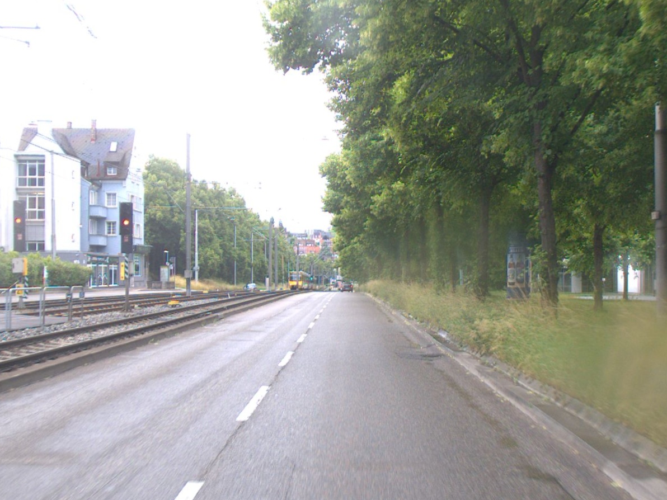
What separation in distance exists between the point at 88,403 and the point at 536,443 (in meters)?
5.38

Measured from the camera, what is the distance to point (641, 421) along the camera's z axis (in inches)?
300

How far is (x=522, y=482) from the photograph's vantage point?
23.3ft

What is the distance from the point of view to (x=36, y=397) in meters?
11.3

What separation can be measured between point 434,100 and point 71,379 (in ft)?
27.0

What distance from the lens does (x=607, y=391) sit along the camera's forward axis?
880 centimetres

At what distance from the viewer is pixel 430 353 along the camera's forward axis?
63.5 feet

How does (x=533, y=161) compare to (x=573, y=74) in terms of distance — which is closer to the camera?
(x=573, y=74)

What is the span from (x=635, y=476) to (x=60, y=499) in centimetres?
417

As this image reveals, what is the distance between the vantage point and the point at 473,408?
11132 mm

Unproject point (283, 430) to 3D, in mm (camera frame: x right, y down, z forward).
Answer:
(-507, 1766, 9228)

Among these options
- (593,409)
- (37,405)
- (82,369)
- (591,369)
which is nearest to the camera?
(593,409)

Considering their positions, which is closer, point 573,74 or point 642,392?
point 642,392

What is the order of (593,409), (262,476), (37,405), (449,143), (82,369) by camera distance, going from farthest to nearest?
(449,143), (82,369), (37,405), (593,409), (262,476)

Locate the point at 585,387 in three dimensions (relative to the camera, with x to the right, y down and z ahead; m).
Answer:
(2.73, 1.42, 9.69)

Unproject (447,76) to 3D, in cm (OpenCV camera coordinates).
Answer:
(253, -366, 1993)

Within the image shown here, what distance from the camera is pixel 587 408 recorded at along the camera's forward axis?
919 cm

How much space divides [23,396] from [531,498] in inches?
284

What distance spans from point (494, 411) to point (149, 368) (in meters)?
6.44

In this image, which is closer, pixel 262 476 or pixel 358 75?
pixel 262 476

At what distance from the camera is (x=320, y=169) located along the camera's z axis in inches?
1819

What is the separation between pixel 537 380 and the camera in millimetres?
11670

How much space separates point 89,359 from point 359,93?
299 inches
